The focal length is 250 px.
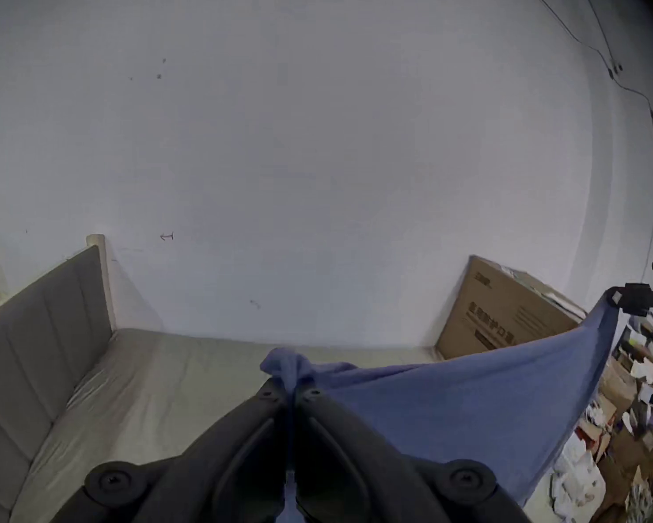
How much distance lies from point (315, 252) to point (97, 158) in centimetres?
84.3

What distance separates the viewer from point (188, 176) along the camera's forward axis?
67.9 cm

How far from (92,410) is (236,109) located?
0.990 m

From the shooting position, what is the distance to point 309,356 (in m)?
0.928

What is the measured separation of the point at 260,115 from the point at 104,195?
23.35 inches

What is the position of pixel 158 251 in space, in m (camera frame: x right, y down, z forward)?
(-0.566, -0.042, 0.725)

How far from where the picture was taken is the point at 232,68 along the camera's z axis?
0.594 metres

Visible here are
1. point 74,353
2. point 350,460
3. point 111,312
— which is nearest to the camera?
point 350,460

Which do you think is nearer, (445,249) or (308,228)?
(308,228)

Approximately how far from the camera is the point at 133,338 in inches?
28.55

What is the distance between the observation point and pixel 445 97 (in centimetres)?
78.4

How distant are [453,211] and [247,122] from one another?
838 mm

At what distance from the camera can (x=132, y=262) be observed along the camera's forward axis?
0.708 metres

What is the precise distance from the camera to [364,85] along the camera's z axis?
2.335 feet

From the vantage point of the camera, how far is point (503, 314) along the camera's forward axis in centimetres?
85.5

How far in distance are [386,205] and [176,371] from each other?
919mm

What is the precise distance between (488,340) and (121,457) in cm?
130.3

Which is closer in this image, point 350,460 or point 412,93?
point 350,460

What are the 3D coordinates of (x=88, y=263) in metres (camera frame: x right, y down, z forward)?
(-0.752, -0.006, 0.554)

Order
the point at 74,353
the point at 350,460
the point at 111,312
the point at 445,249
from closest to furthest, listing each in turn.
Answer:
the point at 350,460, the point at 74,353, the point at 111,312, the point at 445,249

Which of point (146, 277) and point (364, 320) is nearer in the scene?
point (146, 277)

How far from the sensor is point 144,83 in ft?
1.719

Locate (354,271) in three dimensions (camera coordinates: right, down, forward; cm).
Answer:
(10.3, 3.5, 93.4)
